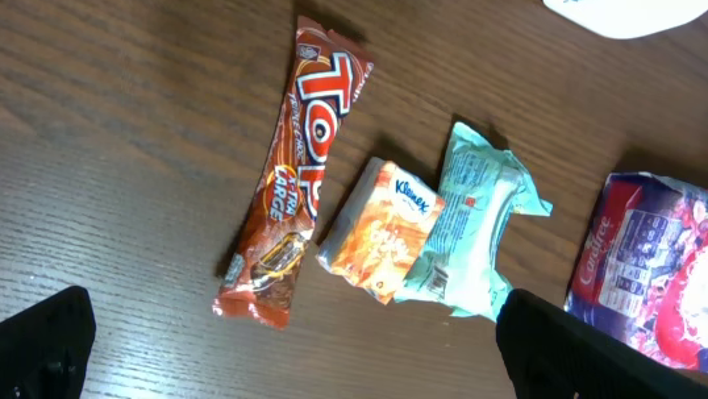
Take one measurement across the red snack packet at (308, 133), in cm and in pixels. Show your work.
Physical size ≈ 17.0 cm
Edges: (253, 318), (338, 34)
Size in the image = √((338 - 253)² + (318 - 34)²) = 296 px
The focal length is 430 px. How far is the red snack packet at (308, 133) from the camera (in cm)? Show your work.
Depth = focal length · physical size / size in the image = 430 · 17.0 / 296 = 24.7 cm
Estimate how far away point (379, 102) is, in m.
0.27
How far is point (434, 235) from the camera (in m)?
0.27
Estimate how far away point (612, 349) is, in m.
0.07
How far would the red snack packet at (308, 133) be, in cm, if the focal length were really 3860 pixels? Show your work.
Depth = focal length · physical size / size in the image = 3860 · 17.0 / 296 = 221.7 cm
